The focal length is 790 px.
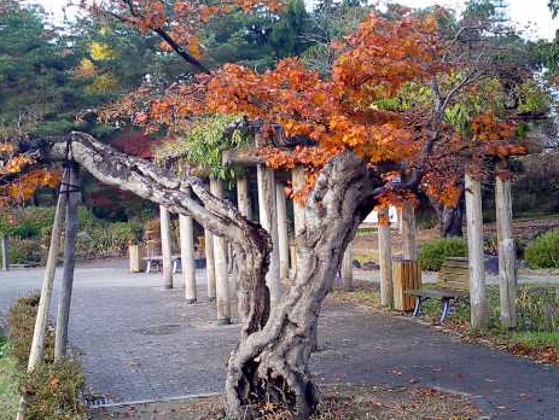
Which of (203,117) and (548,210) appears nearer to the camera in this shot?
(203,117)

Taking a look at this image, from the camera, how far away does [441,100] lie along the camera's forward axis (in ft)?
27.7

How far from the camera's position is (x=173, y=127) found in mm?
11326

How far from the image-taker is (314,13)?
47.6 ft

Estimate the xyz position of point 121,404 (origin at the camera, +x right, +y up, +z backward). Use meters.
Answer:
(-1.58, -1.95, -7.83)

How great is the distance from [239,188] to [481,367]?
6598 millimetres

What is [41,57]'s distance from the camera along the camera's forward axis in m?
32.6

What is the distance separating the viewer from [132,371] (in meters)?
9.55

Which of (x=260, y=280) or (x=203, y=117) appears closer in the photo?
(x=260, y=280)

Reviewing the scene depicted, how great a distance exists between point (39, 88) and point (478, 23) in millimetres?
27157

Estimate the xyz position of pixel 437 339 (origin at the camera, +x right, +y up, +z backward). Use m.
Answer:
(2.15, -1.77, -10.88)

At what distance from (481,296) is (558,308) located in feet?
3.29

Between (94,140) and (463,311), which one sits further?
(463,311)

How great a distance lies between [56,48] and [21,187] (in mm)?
27830

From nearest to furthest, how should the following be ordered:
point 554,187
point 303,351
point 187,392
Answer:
point 303,351
point 187,392
point 554,187

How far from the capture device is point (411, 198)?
305 inches

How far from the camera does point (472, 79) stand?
8718 mm

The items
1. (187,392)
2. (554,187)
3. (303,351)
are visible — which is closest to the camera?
(303,351)

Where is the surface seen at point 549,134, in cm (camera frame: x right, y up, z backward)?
(723, 202, -2164)

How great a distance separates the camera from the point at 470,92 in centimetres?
949

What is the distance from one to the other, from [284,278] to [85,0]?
12.6 m

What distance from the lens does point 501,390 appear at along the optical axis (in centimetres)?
785

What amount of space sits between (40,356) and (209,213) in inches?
107
